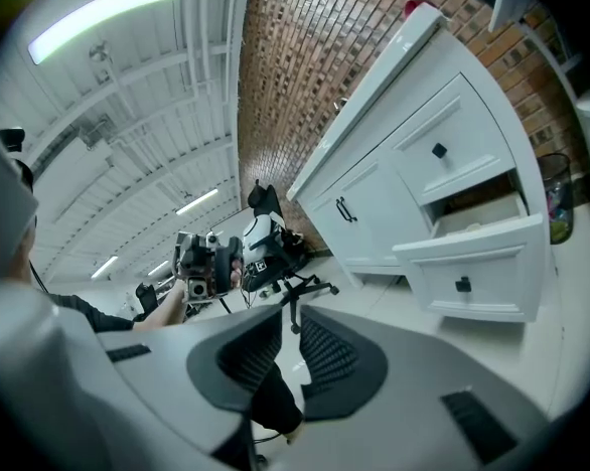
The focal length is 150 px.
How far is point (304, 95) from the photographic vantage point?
85.7 centimetres

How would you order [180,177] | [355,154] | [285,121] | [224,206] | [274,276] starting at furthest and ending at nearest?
[224,206] > [180,177] > [285,121] > [274,276] > [355,154]

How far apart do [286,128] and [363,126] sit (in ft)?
3.77

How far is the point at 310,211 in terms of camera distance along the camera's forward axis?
920 mm

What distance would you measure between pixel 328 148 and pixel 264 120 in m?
1.41

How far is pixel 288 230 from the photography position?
1.14m

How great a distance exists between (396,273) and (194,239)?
0.76 meters

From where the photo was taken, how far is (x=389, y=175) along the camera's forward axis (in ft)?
1.32

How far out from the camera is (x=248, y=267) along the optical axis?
110.6cm

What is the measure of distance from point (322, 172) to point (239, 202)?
4687mm

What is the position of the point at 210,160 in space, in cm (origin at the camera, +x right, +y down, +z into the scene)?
(-175.0, -154.7, 268.9)

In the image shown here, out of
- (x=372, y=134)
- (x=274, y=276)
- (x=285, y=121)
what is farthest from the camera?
(x=285, y=121)

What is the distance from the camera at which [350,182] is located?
54.0cm

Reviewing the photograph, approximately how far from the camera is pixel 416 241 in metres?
0.45

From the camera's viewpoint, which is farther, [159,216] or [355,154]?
[159,216]

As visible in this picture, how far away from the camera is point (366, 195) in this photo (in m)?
0.52

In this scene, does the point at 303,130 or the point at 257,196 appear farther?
the point at 257,196

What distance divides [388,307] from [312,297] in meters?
0.75

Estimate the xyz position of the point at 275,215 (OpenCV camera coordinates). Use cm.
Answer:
(-16.0, -16.0, 122.0)

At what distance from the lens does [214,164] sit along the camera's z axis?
2.91m

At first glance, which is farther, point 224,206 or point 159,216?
point 224,206

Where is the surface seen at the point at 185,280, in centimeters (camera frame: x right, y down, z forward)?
(-20.8, 8.9, 24.9)

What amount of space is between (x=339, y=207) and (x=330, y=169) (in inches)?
6.99
